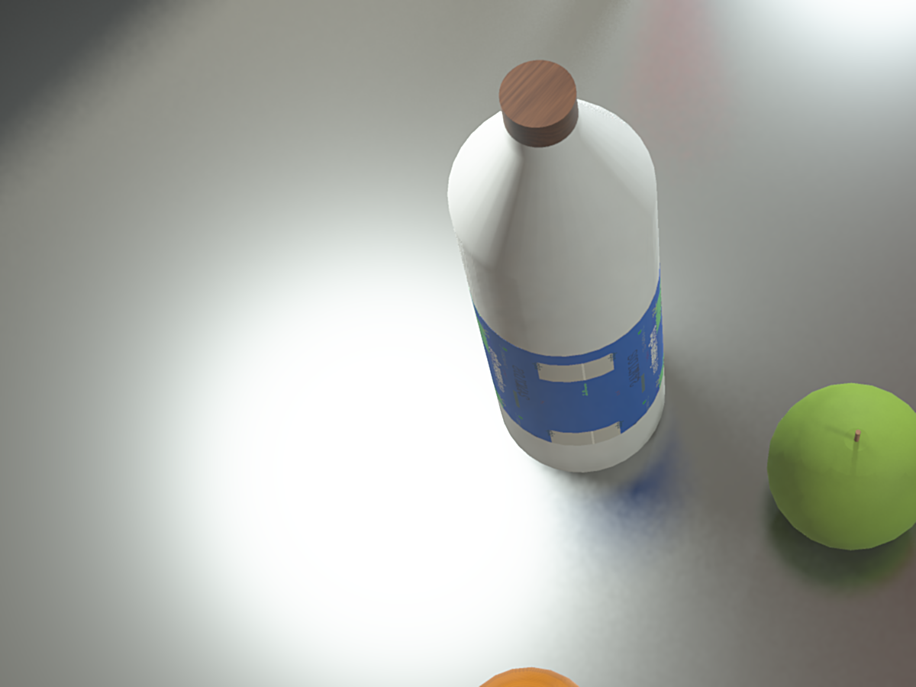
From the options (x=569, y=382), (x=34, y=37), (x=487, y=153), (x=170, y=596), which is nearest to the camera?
(x=487, y=153)

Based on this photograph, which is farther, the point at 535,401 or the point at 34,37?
the point at 34,37

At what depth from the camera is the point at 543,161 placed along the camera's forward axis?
0.775 meters

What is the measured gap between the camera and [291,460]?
3.429 feet

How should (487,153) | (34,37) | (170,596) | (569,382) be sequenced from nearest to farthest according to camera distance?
1. (487,153)
2. (569,382)
3. (170,596)
4. (34,37)

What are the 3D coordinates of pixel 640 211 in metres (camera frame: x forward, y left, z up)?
(0.813, -0.075, 0.055)

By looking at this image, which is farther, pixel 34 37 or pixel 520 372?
pixel 34 37

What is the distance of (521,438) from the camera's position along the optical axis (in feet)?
3.324

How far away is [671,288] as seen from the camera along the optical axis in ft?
3.478

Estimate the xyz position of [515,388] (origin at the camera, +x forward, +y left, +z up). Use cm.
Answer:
(94.3, -2.8, -2.2)

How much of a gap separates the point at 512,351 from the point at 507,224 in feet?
0.360

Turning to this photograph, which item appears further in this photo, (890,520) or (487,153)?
(890,520)

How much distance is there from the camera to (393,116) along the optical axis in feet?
3.680

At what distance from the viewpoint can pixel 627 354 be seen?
906mm

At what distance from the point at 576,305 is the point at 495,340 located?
76 millimetres

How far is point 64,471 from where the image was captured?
1.057 meters

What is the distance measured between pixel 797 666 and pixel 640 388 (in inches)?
6.28

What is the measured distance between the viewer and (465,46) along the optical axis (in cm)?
113.5

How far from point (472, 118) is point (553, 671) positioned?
1.094ft

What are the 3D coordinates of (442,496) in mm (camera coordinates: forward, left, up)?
(1028, 8, -80)

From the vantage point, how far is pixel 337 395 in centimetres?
105.7

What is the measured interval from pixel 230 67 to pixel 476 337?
9.02 inches

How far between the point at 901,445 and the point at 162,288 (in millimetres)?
415
